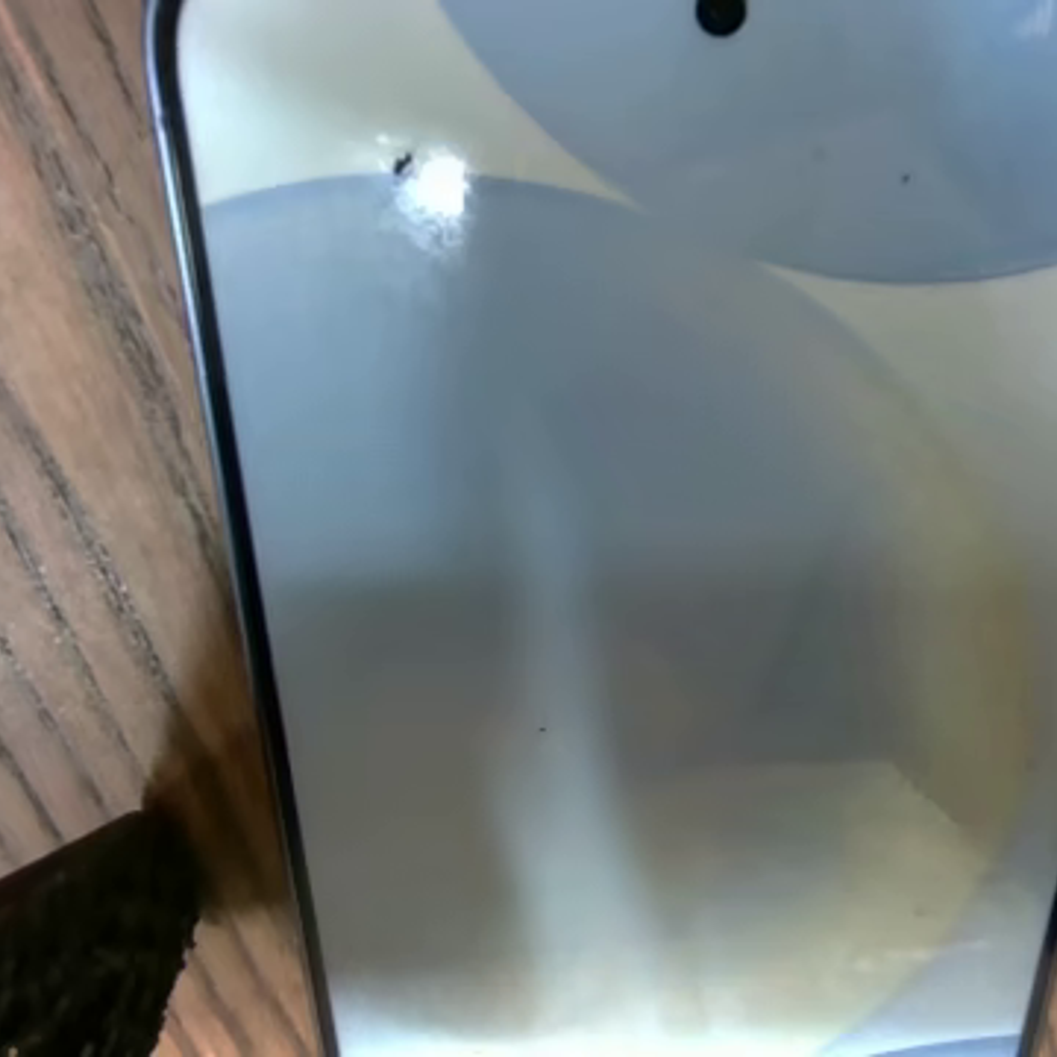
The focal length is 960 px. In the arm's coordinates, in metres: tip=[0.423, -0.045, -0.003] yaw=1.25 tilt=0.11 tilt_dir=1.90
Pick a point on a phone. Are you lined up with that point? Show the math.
Phone: pixel (700, 292)
Where the gripper would land: (645, 867)
Offset right in the picture ~ 0.003 m
Offset up in the picture ~ 0.057 m
Picture right, in the arm's axes = (cos(yaw), sin(yaw)) = (cos(1.25), sin(1.25)) = (0.315, 0.949)
Picture up, in the arm's axes = (-sin(yaw), cos(yaw)) = (-0.949, 0.315)
Move = offset right * picture right + offset up * picture up = 0.003 * (0.315, 0.949) + 0.057 * (-0.949, 0.315) = (-0.053, 0.021) m
Goal = tip + move = (0.423, -0.045) + (-0.053, 0.021) = (0.370, -0.024) m
Length of the move = sqrt((-0.053)**2 + 0.021**2) = 0.057 m
Lined up (within 0.02 m)? 0.057 >= 0.02, so no
